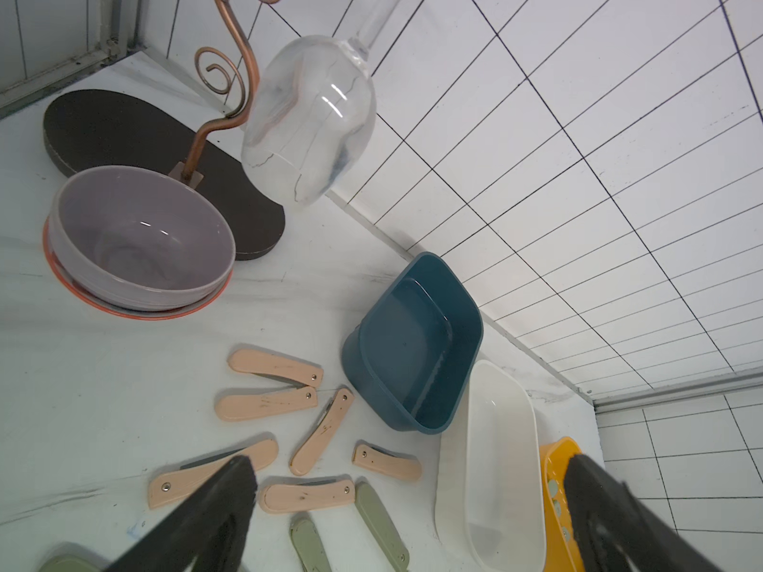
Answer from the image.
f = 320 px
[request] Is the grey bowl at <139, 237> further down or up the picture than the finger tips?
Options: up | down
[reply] up
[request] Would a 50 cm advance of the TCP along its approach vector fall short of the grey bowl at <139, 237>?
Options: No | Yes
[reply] No
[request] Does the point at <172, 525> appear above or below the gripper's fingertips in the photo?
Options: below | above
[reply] below
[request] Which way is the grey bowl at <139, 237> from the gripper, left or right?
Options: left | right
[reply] left
